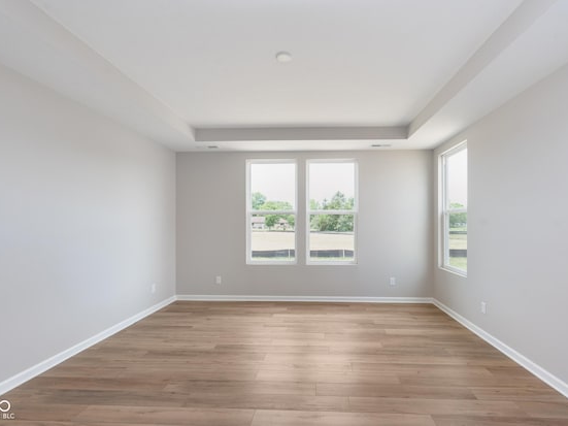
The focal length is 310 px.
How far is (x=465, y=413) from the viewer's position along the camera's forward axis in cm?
202

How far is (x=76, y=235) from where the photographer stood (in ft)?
10.2

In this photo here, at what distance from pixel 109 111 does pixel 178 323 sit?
255 cm

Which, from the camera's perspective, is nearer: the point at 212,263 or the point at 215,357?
the point at 215,357

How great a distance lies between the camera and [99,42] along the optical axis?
2.38 m

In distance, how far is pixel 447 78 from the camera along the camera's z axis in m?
2.82

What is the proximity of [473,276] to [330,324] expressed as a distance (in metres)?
1.78

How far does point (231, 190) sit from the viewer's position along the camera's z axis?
5113 mm

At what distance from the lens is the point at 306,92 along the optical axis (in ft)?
10.4

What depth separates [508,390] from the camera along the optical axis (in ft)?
7.39

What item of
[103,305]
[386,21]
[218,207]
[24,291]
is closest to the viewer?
[386,21]

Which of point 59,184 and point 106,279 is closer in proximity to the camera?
point 59,184

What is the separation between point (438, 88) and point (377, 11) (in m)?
1.44

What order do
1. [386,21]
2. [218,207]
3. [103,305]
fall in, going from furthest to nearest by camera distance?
[218,207], [103,305], [386,21]

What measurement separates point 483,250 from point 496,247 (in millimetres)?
248

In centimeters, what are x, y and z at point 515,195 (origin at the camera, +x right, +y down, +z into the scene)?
(212, -16, 274)

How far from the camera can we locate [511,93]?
2.64 m

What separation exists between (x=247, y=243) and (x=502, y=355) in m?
3.61

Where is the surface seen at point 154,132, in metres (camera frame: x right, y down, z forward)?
(-1.63, -1.02, 4.07)

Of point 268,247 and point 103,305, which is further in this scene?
point 268,247

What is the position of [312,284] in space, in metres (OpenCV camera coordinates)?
(0.47, 1.14, 5.00)

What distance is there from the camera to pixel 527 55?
2003 millimetres

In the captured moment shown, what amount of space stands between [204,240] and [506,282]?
409 cm
